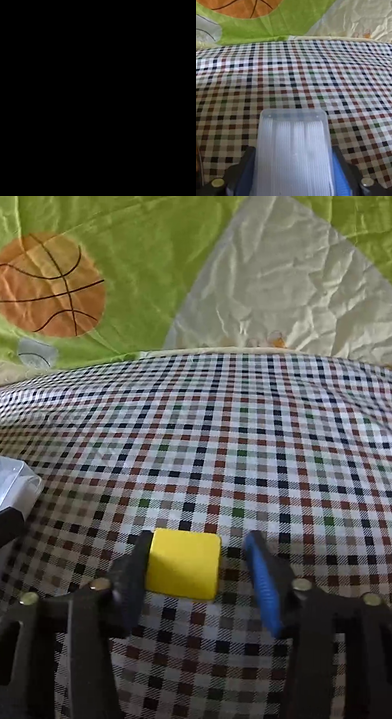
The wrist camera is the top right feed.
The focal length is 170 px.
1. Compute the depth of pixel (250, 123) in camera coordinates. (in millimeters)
Around 162 millimeters.
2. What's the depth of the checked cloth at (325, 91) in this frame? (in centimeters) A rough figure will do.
Somewhere near 21 centimeters.
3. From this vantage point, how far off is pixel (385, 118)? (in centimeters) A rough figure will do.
The depth is 18 centimeters.
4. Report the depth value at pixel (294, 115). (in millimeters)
Maybe 125 millimeters.
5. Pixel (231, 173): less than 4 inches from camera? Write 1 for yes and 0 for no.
1
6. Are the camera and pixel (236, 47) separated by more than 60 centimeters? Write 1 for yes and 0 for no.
0
